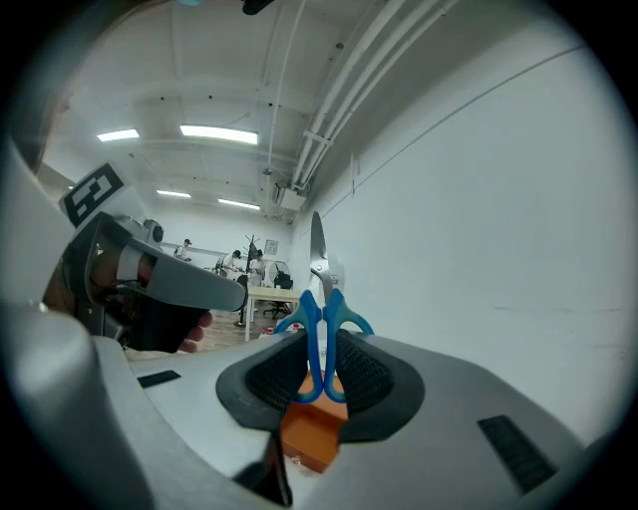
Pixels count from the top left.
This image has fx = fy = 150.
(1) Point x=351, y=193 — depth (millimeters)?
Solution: 1690 millimeters
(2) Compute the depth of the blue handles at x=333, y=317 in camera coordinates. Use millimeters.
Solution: 107 millimeters
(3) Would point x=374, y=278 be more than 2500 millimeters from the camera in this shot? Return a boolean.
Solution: False
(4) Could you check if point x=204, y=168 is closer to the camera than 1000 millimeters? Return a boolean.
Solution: False
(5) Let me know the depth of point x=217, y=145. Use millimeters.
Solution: 2433 millimeters
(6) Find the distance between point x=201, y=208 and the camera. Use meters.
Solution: 4.440 meters
